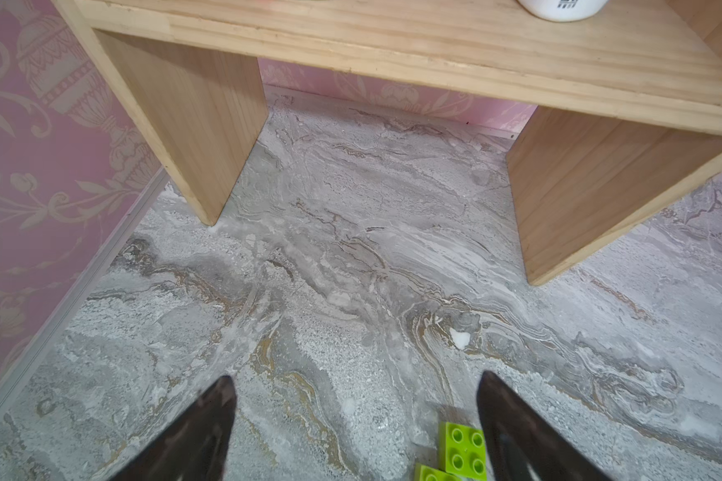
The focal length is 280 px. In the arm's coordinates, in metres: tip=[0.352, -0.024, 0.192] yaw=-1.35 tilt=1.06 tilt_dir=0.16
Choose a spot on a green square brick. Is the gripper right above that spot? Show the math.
Green square brick: pixel (464, 449)
Spot straight below the gripper: (337, 411)
Gap right in the image ~ 0.101 m
Gap up in the image ~ -0.026 m
Image right, in the arm's axes = (cos(yaw), sin(yaw)) = (cos(-1.35), sin(-1.35)) = (0.219, -0.976)
Image up, in the arm's axes = (-sin(yaw), cos(yaw)) = (0.976, 0.219)
Move = gap right * image right + gap up * image up = 0.101 * (0.219, -0.976) + (-0.026) * (0.976, 0.219) = (-0.003, -0.104) m
Goal = tip + move = (0.352, -0.024) + (-0.003, -0.104) = (0.349, -0.128) m
Distance to move = sqrt((-0.003)**2 + (-0.104)**2) = 0.104 m
Lined up (within 0.02 m)? 0.104 >= 0.02, so no
